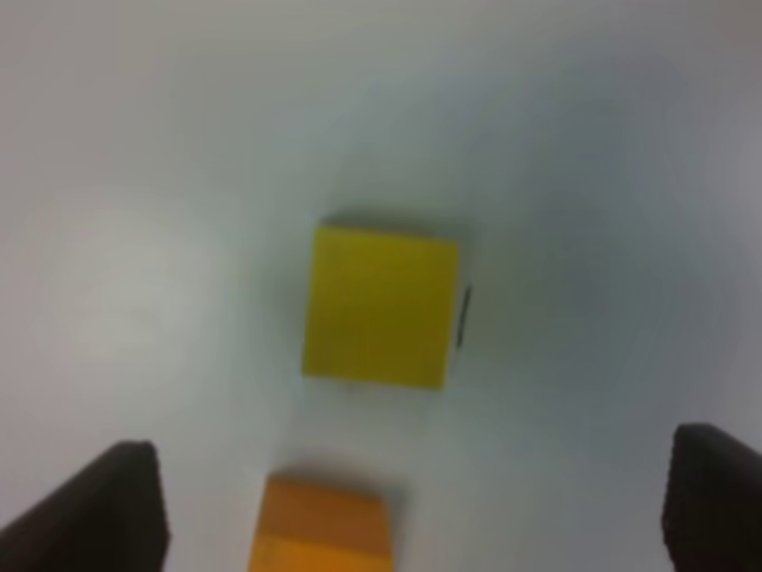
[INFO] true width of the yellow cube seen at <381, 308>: 4 centimeters.
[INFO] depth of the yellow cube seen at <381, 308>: 19 centimeters.
